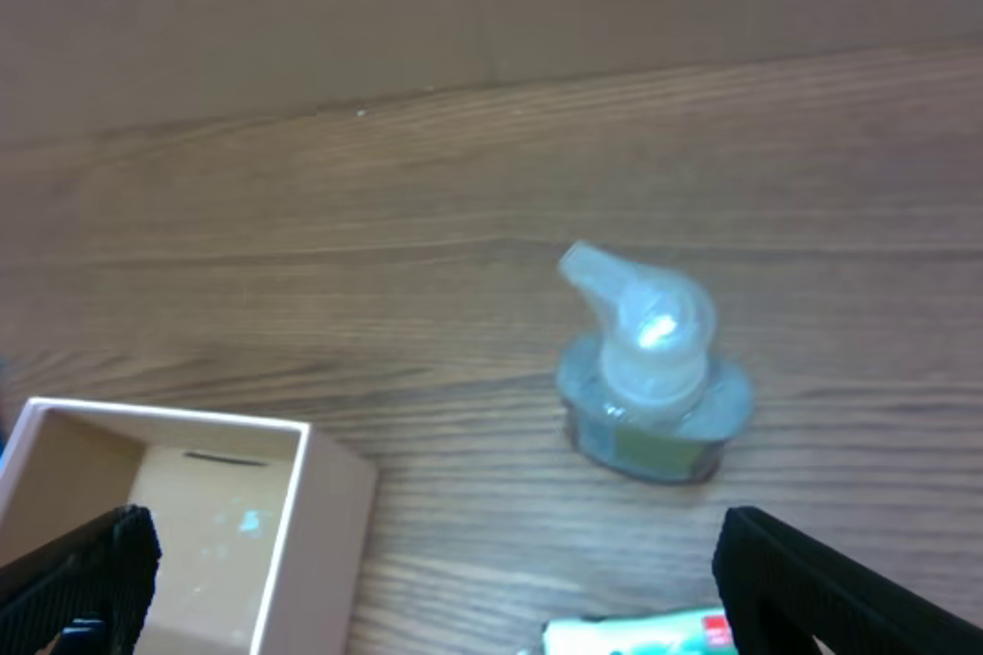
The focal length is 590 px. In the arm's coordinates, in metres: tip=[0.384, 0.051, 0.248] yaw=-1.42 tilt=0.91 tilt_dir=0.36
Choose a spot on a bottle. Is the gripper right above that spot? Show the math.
Bottle: pixel (658, 399)
Going straight down, the gripper lands at: (549, 594)
Gap right in the picture ≈ 0.055 m
Gap up in the picture ≈ 0.065 m
Picture right, in the arm's axes = (cos(yaw), sin(yaw)) = (cos(-1.42), sin(-1.42)) = (0.150, -0.989)
Picture up, in the arm's axes = (-sin(yaw), cos(yaw)) = (0.989, 0.150)
Move = gap right · picture right + gap up · picture up = 0.055 · (0.150, -0.989) + 0.065 · (0.989, 0.150) = (0.073, -0.045) m
New position = tip + move = (0.384, 0.051) + (0.073, -0.045) = (0.457, 0.006) m
Distance to move = √(0.073² + (-0.045)²) = 0.086 m
Lined up (within 0.02 m)? 0.086 ≥ 0.02, so no
